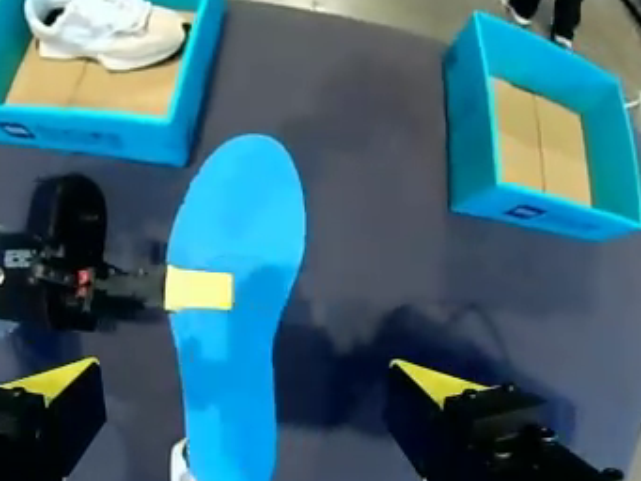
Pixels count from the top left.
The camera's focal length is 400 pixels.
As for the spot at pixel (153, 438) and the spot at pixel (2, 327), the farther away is the spot at pixel (153, 438).
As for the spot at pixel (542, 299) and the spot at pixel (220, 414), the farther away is the spot at pixel (542, 299).
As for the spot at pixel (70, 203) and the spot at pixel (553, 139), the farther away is the spot at pixel (553, 139).
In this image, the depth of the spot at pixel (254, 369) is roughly 231mm.
